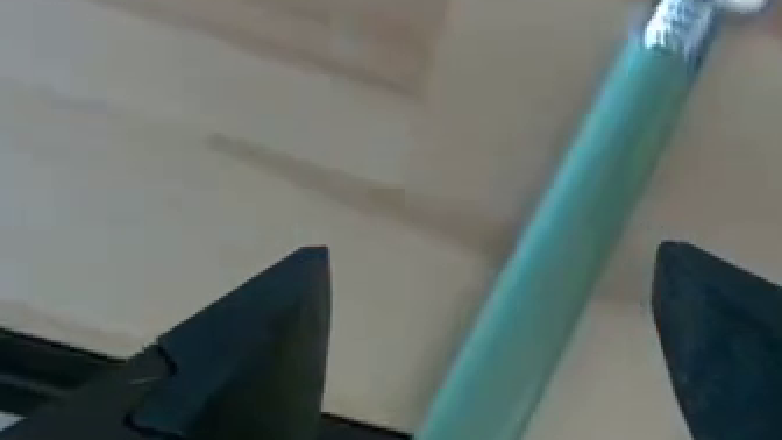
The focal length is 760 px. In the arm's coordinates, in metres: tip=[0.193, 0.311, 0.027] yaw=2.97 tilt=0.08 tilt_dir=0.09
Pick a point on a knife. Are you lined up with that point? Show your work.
Knife: pixel (594, 217)
Spot straight below the gripper: (511, 178)
Error right in the picture ≈ 0.016 m
Error up in the picture ≈ -0.005 m
Picture right, in the arm's axes = (cos(yaw), sin(yaw)) = (cos(2.97), sin(2.97)) = (-0.985, 0.171)
Picture up, in the arm's axes = (-sin(yaw), cos(yaw)) = (-0.171, -0.985)
Move = error right × picture right + error up × picture up = 0.016 × (-0.985, 0.171) + (-0.005) × (-0.171, -0.985) = (-0.015, 0.008) m
Target = tip + move = (0.193, 0.311) + (-0.015, 0.008) = (0.178, 0.319) m
Length of the move = √((-0.015)² + 0.008²) = 0.017 m
Lined up (within 0.02 m)? 0.017 < 0.02, so yes
